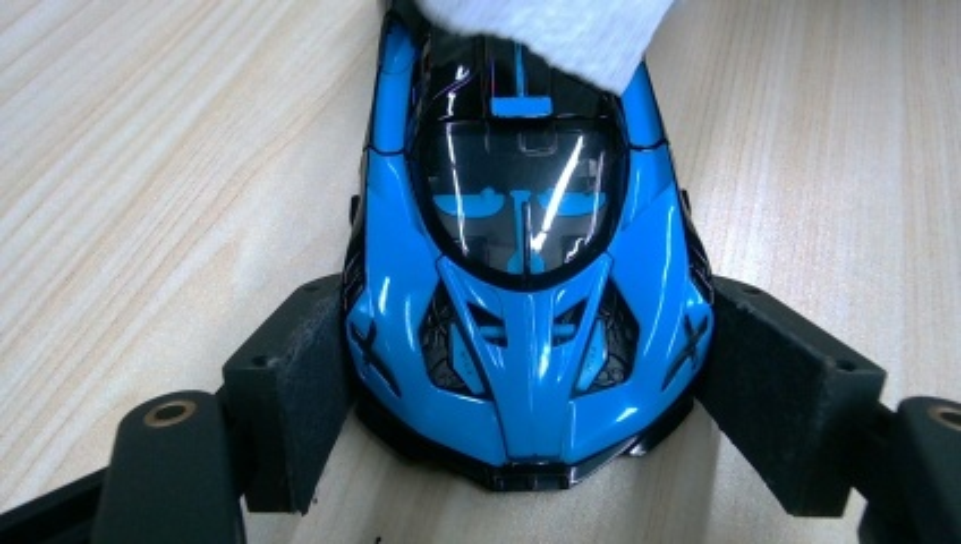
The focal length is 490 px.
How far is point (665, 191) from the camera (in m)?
0.089
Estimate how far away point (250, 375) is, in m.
0.061
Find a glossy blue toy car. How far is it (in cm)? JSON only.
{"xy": [529, 320], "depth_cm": 8.7}
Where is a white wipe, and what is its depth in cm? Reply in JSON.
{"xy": [592, 35], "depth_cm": 9.4}
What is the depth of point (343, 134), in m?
0.135
